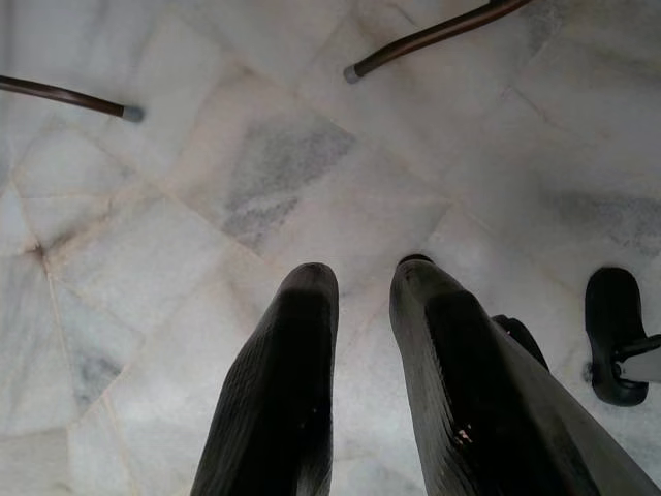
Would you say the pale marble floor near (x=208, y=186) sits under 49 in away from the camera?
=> Yep
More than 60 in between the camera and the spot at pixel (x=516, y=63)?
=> Nope
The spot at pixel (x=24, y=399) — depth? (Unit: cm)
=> 77 cm
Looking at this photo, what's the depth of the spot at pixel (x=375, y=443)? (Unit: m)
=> 0.67 m
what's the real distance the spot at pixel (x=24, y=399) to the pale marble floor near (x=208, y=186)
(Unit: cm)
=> 53 cm
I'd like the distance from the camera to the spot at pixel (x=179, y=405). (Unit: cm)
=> 73 cm
